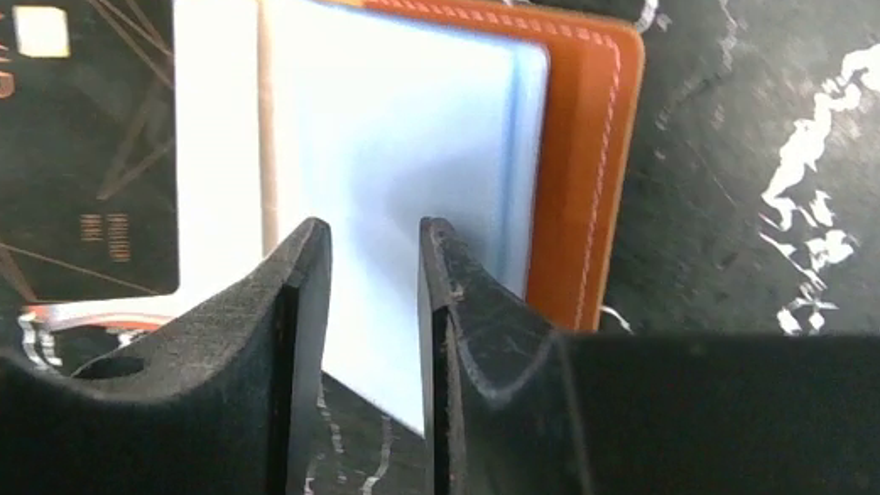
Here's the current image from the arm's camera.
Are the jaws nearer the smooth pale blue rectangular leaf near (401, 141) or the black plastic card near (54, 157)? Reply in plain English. Among the smooth pale blue rectangular leaf near (401, 141) and the black plastic card near (54, 157), the end effector's fingertips are closer to the smooth pale blue rectangular leaf.
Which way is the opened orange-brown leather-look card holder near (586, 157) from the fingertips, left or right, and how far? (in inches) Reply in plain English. The lateral shift required before the jaws line up with the opened orange-brown leather-look card holder near (586, 157) is 1.8 inches to the right.
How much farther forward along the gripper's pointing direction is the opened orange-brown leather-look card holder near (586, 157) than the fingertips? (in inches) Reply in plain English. The forward offset of the opened orange-brown leather-look card holder near (586, 157) from the gripper's fingertips along the gripper's axis is 0.6 inches.
